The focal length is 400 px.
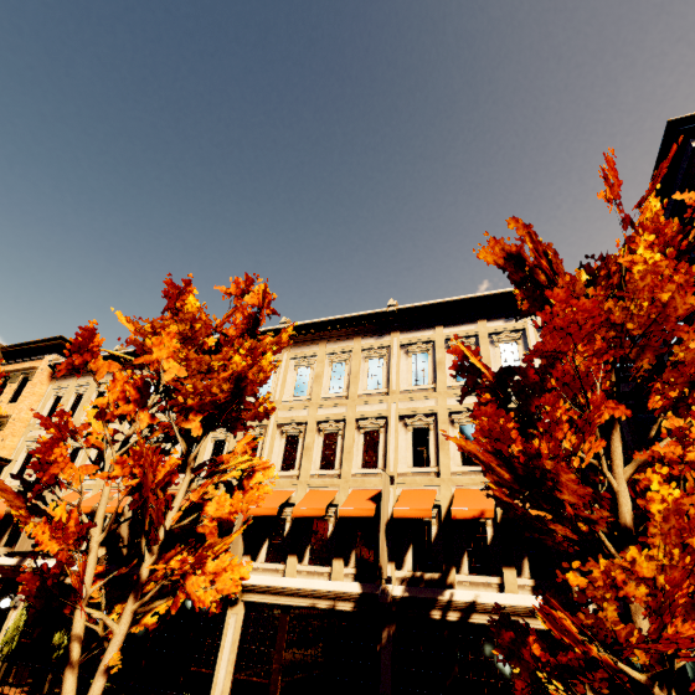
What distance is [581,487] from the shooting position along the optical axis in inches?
186

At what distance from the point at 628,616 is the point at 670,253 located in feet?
16.7

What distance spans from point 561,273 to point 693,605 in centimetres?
503

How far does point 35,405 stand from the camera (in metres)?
22.3

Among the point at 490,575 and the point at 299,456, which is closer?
the point at 490,575

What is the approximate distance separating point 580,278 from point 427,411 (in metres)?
6.75

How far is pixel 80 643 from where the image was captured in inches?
314

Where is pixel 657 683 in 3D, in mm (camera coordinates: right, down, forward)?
(3607, 3908, 4493)

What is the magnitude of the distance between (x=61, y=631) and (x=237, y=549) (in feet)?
22.7

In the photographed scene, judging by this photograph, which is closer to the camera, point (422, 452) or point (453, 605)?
point (453, 605)

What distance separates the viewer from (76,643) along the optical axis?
792 centimetres

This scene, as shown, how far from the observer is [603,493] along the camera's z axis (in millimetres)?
5135

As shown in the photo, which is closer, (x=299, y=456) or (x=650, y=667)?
(x=650, y=667)

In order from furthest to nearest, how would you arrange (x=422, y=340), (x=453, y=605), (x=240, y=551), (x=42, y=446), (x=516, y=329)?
(x=422, y=340)
(x=516, y=329)
(x=240, y=551)
(x=453, y=605)
(x=42, y=446)

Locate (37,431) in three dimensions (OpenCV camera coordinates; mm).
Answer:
(-16091, 4374, 21274)

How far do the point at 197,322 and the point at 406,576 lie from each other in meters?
9.31

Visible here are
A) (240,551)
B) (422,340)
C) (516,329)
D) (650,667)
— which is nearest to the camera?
(650,667)

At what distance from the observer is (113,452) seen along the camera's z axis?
370 inches

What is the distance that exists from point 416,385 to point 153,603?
9.89 m

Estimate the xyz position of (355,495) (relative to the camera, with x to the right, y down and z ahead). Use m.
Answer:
(0.28, 4.82, 12.89)

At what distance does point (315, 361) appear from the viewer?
17.0m

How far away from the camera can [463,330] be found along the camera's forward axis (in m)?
14.9

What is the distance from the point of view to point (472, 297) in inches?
584
